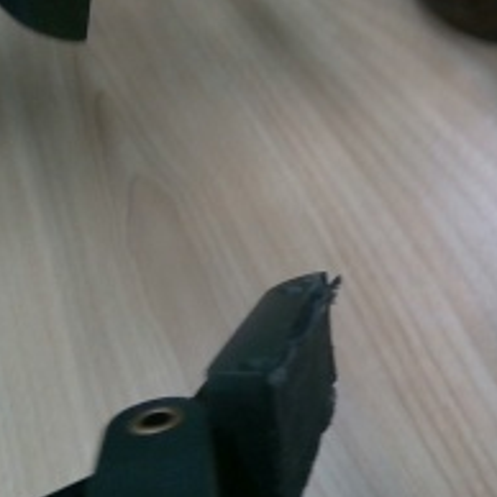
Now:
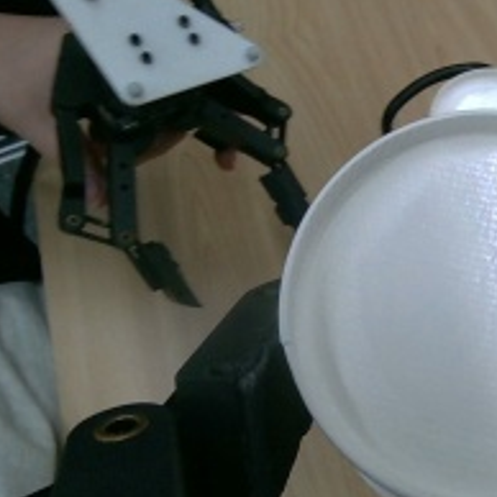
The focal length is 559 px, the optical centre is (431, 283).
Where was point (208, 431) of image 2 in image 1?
on the gripper
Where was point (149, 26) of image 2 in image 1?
out of view
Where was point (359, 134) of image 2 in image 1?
out of view
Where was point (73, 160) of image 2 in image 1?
moved
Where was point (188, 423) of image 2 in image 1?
on the gripper
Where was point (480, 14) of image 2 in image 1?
out of view
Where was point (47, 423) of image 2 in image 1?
out of view
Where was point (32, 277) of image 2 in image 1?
out of view
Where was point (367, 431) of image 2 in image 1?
moved
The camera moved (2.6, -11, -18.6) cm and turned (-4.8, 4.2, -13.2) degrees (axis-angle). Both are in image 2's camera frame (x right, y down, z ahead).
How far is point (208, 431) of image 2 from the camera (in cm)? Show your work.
Same point in image 1: it moves with the camera, so can't triangulate
Estimated depth ≈ 7.0 cm
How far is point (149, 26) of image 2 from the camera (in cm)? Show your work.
Same point in image 1: out of view, so can't triangulate
Estimated depth ≈ 22.5 cm
